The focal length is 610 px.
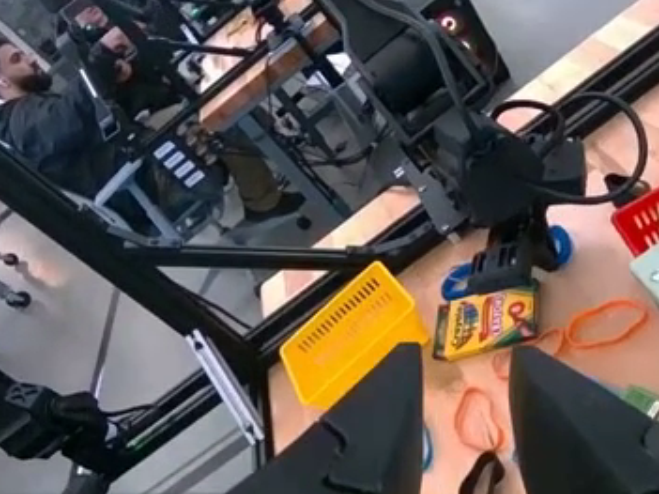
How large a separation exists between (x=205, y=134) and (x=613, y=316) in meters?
1.74

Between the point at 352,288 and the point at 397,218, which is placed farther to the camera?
the point at 397,218

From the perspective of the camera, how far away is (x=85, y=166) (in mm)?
2411

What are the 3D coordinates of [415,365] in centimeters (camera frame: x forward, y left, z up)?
(9.4, -1.4, -1.8)

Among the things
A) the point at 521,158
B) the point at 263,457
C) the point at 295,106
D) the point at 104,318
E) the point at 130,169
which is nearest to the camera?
the point at 521,158

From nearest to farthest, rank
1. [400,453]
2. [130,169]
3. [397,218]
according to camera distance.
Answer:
[400,453], [397,218], [130,169]

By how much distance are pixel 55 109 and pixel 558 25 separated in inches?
82.35

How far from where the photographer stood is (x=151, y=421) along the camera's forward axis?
86.5 cm

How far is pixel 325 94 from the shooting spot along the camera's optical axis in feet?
9.95

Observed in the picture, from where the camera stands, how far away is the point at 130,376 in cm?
299.7

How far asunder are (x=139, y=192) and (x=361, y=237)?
1819 mm

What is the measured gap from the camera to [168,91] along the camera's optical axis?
2.18m

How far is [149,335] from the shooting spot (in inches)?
124.62

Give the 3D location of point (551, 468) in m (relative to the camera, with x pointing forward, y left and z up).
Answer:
(0.080, -0.031, -0.031)

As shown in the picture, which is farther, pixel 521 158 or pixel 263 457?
pixel 263 457

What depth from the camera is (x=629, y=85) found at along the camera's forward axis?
2.219 feet

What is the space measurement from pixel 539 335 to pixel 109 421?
24.31 inches

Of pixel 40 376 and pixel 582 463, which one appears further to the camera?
pixel 40 376

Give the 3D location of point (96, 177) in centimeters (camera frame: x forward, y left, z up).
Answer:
(244.1, 85.8, 25.8)

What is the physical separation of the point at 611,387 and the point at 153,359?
2.73 m

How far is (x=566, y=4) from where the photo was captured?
276.8 centimetres

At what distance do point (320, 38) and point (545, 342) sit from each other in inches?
59.20

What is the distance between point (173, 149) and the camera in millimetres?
2043
